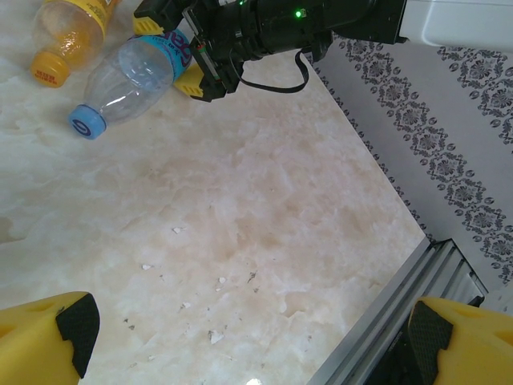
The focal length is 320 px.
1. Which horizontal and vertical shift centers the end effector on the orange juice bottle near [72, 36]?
Correction is 18.9 cm left and 7.8 cm up.
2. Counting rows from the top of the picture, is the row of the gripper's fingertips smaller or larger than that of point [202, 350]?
The row number is smaller for the gripper's fingertips.
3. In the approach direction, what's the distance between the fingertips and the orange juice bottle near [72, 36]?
I'd say 29.3 cm.
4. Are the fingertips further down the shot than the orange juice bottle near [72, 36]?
Yes.
